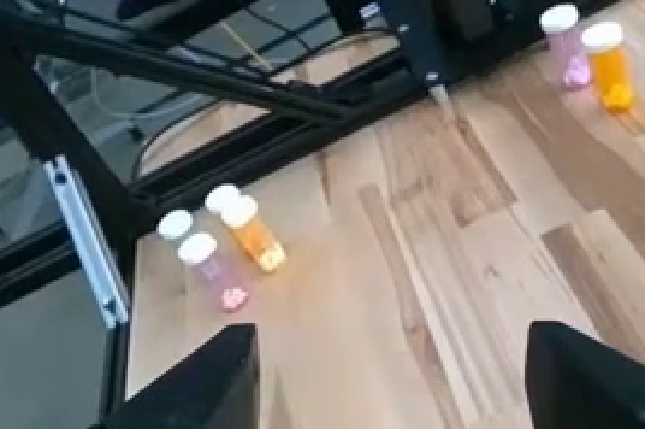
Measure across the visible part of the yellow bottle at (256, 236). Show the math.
Real size ≈ 6.1 cm
Edge pixels: (234, 204), (277, 268)
Size in pixels = √((277 − 234)² + (268 − 204)²) = 77 px
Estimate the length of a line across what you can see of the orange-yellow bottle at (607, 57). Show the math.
Real size ≈ 6.6 cm
Edge pixels: (599, 23), (622, 111)
Size in pixels = √((622 − 599)² + (111 − 23)²) = 91 px
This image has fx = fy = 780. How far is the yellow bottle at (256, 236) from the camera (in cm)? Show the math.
Distance from the camera = focal length × real size ÷ size in pixels = 780 × 6.1 ÷ 77 = 61.8 cm
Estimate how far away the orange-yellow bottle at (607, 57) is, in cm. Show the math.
Distance from the camera = focal length × real size ÷ size in pixels = 780 × 6.6 ÷ 91 = 56.6 cm
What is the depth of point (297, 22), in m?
1.046
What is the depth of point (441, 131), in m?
0.639
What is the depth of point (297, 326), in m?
0.546
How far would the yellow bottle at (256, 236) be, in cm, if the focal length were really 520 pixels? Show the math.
Distance from the camera = focal length × real size ÷ size in pixels = 520 × 6.1 ÷ 77 = 41.2 cm
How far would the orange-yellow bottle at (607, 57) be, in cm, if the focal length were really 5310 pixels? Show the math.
Distance from the camera = focal length × real size ÷ size in pixels = 5310 × 6.6 ÷ 91 = 385.1 cm
